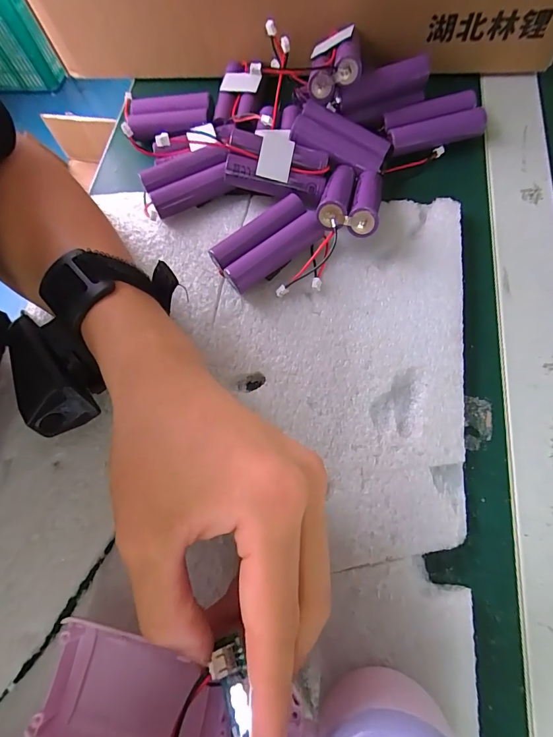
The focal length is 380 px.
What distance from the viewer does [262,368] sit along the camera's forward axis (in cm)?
22.2

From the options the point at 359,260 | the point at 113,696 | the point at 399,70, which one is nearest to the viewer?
the point at 113,696

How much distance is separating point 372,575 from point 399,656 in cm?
3.2

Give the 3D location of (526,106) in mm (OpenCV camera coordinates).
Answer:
(189, -199, 286)

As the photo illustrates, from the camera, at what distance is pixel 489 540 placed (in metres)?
0.187

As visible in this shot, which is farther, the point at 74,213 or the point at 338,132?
the point at 338,132

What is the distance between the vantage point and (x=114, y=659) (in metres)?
0.161

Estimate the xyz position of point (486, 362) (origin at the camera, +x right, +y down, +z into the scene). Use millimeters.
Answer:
(123, -4, 222)

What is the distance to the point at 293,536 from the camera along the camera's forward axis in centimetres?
11.8

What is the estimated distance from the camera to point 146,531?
4.90 inches

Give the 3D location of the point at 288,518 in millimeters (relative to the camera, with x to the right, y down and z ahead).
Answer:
(4, 47, 119)

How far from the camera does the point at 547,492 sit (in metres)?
0.192

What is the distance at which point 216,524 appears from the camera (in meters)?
0.124

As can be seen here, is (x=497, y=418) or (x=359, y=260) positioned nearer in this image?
(x=497, y=418)

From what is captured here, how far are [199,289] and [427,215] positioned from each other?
0.516ft

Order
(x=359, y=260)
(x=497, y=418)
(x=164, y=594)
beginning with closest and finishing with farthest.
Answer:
(x=164, y=594) → (x=497, y=418) → (x=359, y=260)

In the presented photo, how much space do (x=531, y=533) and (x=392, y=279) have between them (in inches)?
6.04

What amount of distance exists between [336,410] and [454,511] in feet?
0.246

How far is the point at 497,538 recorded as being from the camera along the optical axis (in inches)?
7.36

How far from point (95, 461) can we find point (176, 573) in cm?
10.4

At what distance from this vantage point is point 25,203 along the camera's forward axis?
20.8 centimetres

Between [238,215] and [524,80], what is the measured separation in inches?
10.08

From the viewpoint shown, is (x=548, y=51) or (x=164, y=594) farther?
(x=548, y=51)
